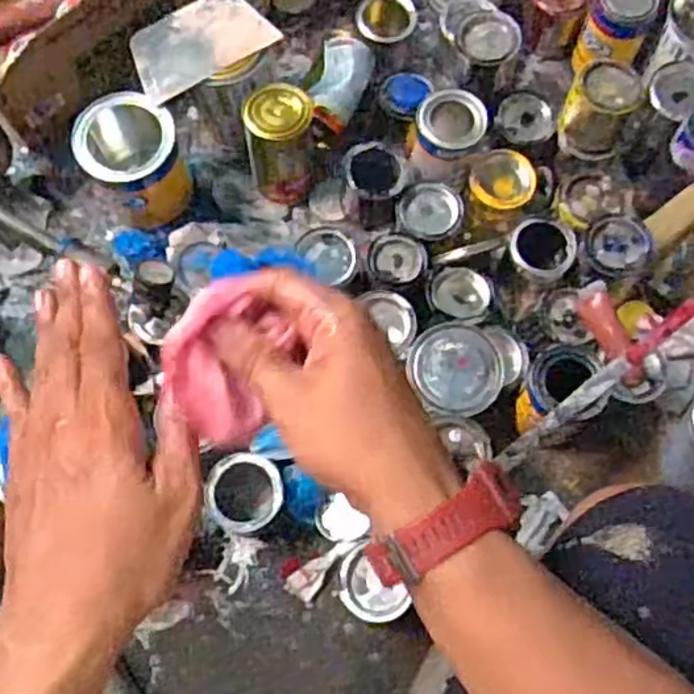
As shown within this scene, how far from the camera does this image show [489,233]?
93.4cm

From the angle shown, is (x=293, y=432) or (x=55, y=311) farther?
(x=55, y=311)

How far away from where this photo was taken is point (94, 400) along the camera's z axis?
0.388 metres

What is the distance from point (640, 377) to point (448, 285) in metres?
0.214

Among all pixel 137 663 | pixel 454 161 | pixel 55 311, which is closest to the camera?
pixel 55 311

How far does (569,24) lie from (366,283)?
449 mm

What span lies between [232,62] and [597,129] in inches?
16.00

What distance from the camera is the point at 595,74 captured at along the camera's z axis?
2.781ft

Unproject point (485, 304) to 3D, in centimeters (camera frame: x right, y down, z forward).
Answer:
(14.5, -4.5, 83.2)

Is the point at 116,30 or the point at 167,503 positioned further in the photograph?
the point at 116,30

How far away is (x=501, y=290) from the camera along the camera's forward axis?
93.3 centimetres

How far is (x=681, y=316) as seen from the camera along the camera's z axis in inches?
30.31

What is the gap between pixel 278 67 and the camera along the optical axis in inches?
39.73

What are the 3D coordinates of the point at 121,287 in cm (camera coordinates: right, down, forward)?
(-22.8, -6.1, 81.5)

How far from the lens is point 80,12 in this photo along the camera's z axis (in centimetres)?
88.6

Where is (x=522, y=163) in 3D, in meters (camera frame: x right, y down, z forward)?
(0.199, -0.208, 0.890)

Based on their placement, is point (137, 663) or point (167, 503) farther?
point (137, 663)

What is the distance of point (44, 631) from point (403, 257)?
1.879ft

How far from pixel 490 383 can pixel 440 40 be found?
0.459 metres

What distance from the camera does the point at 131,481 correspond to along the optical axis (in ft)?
1.221

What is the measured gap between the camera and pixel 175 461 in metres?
0.385

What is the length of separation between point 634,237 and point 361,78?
1.202ft

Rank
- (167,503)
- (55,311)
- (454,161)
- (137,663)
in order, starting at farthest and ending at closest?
(454,161), (137,663), (55,311), (167,503)
